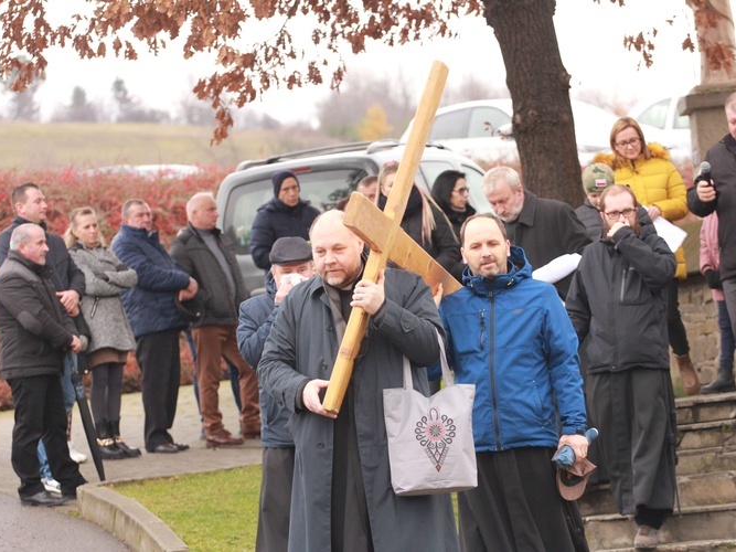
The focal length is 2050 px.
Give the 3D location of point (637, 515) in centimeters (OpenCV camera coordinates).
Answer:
(155, 138, 1183)

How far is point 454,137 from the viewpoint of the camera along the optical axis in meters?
32.3

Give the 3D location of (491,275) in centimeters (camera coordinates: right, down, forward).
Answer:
(56, 0, 922)

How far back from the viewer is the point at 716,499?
12751 mm

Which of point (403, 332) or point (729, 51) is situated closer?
point (403, 332)

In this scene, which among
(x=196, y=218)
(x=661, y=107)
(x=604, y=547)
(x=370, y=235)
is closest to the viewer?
(x=370, y=235)

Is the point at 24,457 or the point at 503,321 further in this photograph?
the point at 24,457

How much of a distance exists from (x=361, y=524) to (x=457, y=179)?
22.1 ft

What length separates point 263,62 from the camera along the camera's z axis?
18445 millimetres

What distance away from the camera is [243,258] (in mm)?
19720

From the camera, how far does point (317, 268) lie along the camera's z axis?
27.3 ft

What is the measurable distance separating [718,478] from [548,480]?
3.90 metres

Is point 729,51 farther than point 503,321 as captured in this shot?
Yes

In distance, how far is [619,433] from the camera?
12149 millimetres

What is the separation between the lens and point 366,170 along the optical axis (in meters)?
19.1

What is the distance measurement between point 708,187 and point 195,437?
23.7 ft

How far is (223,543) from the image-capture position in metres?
12.2

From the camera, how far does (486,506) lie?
9.25m

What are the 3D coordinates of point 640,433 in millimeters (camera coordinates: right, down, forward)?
(1584, 914, 11931)

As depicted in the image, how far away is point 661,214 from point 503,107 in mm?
16492

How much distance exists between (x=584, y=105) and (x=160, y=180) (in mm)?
7231

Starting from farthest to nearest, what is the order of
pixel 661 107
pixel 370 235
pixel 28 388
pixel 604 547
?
pixel 661 107
pixel 28 388
pixel 604 547
pixel 370 235

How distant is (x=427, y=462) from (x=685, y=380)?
851 centimetres
